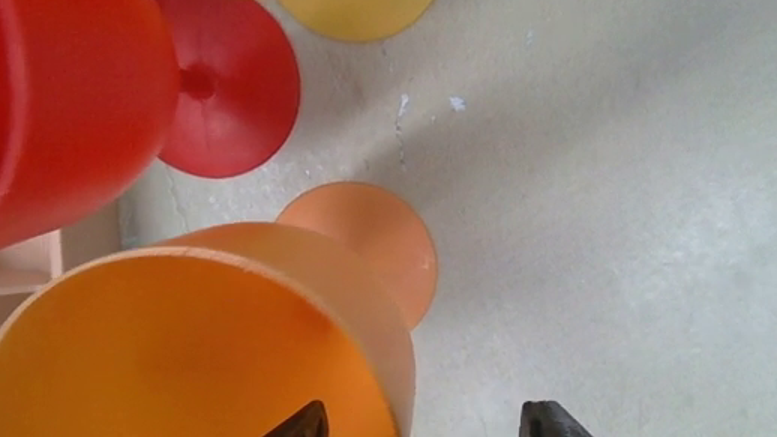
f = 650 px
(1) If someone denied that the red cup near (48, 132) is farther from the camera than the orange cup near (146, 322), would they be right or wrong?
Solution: right
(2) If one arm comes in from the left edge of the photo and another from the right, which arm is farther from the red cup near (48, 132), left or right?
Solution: right
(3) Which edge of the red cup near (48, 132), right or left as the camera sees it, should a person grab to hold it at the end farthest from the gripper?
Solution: left
